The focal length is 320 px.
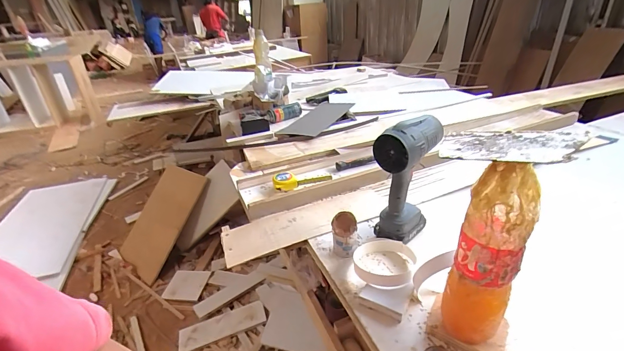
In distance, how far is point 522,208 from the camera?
0.357 meters

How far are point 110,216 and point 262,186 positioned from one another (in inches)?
78.73

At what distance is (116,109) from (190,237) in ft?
4.201

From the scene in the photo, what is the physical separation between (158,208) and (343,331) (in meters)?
1.691

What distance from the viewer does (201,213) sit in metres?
1.925

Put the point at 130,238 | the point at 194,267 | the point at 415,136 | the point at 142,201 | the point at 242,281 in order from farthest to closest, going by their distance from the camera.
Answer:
the point at 142,201 → the point at 130,238 → the point at 194,267 → the point at 242,281 → the point at 415,136

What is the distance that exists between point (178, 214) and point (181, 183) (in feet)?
0.641

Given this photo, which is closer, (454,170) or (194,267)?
(454,170)

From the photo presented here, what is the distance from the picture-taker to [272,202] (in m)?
0.839

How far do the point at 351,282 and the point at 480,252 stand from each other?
0.282m

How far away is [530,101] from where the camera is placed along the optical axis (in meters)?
1.461

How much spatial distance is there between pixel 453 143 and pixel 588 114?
7.860 ft

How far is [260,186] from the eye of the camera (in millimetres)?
933

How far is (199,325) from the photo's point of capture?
145.8 centimetres

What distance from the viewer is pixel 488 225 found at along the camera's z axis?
38.4cm

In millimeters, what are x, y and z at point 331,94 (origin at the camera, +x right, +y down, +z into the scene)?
(105, -434, 1707)

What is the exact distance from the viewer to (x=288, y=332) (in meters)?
1.335

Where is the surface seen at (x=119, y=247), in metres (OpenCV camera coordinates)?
(-1.241, 0.467, 2.065)

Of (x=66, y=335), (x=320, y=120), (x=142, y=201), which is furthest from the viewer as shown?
(x=142, y=201)

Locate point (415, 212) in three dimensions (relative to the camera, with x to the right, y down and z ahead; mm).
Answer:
(228, 81, 706)

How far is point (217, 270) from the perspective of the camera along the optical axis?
1.729 metres

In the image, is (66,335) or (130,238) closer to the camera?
(66,335)
